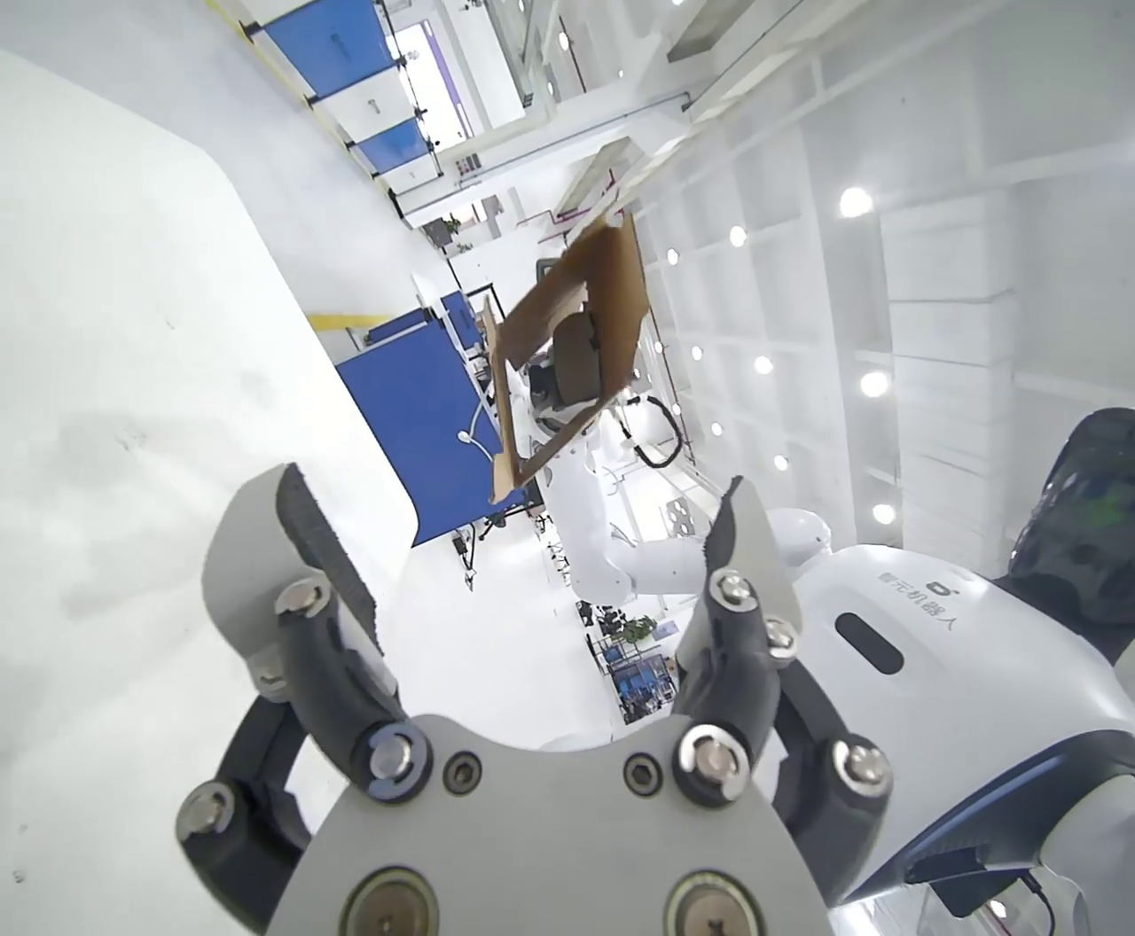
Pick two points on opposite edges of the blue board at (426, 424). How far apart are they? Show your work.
Real span ≈ 59.1 cm
Endpoints: (390, 341), (470, 522)
Span in pixels = √((470 - 390)² + (522 - 341)²) = 198 px
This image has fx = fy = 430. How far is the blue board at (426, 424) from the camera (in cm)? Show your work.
Distance = focal length × real span / span in pixels = 430 × 59.1 / 198 = 128.3 cm
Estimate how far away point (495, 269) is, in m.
6.376
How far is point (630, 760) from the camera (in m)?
0.063
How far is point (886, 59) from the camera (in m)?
2.594
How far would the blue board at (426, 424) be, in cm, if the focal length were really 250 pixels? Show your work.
Distance = focal length × real span / span in pixels = 250 × 59.1 / 198 = 74.6 cm
